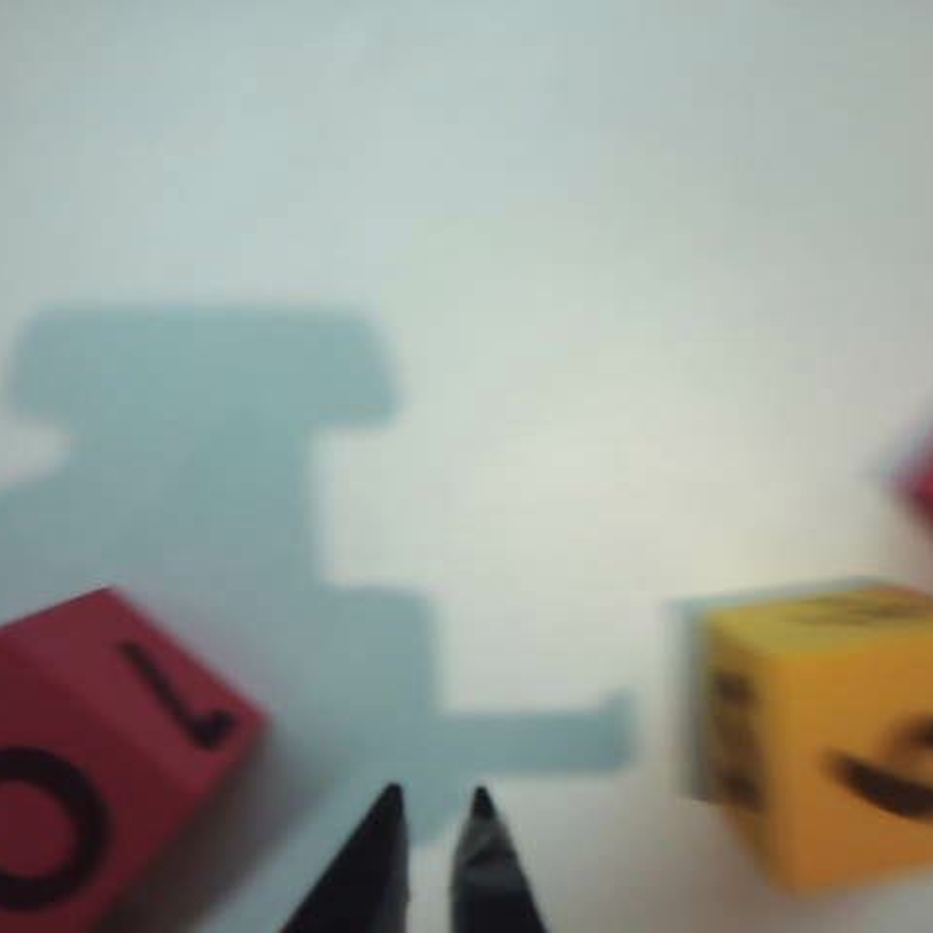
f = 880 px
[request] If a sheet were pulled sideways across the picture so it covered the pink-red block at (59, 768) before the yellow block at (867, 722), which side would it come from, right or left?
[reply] left
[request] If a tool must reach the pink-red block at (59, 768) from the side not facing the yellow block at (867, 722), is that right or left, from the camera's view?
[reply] left
